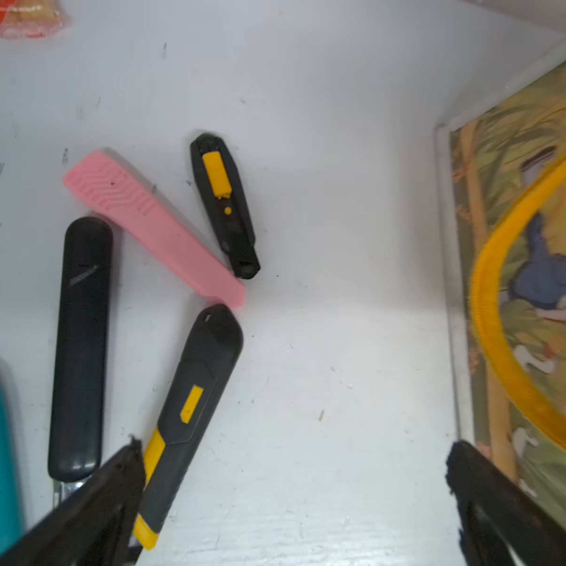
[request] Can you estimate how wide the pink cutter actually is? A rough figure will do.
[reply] ~3 centimeters.
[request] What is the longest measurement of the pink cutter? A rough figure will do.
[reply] ~14 centimeters.
